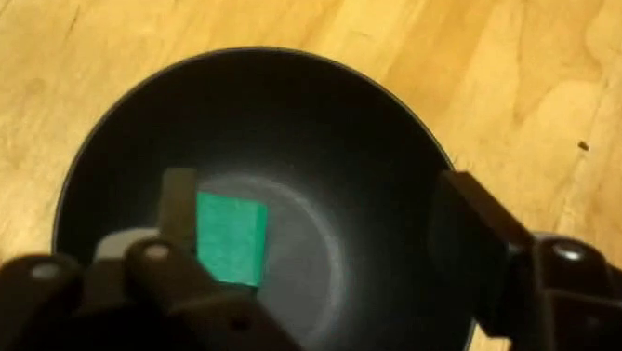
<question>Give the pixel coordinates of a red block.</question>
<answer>The camera can't see the red block from here.</answer>
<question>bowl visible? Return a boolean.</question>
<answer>true</answer>
